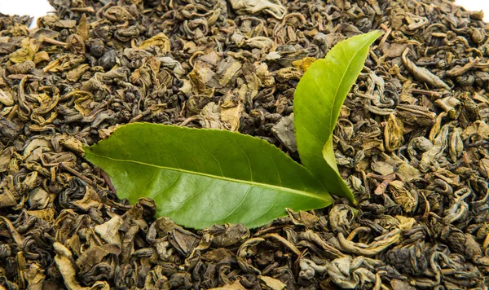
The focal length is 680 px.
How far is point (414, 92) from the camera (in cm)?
15.9
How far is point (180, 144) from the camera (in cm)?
13.7
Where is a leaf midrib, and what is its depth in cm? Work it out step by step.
Position in the image: (219, 177)
Edge pixels: (89, 153), (330, 200)
Apparent size = sqrt((330 - 89)^2 + (200 - 153)^2) = 246 px
Actual size ≈ 5.0 cm
Distance = focal length * actual size / apparent size = 680 * 5.0 / 246 = 13.8 cm
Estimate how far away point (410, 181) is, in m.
0.14
